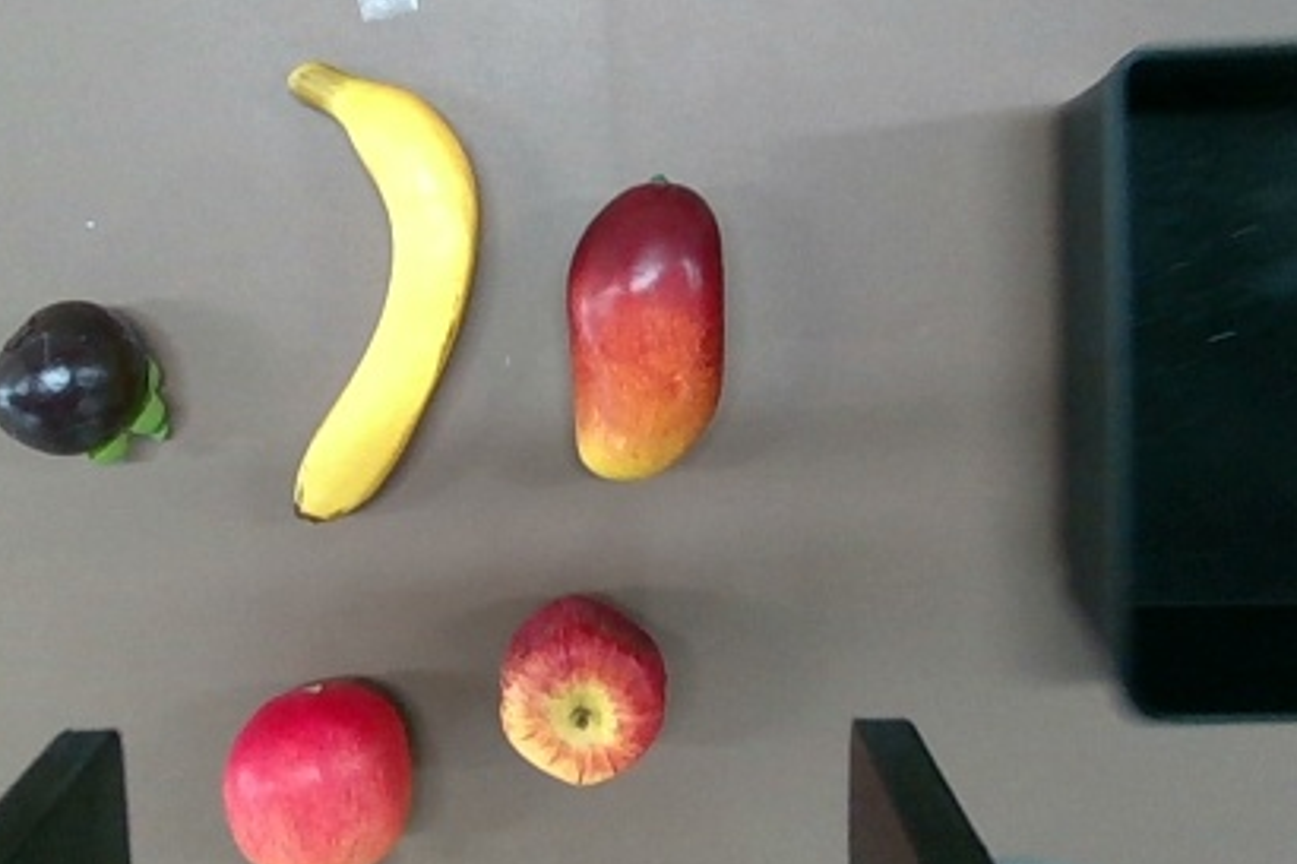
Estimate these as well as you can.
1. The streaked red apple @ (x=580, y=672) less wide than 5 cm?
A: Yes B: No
B
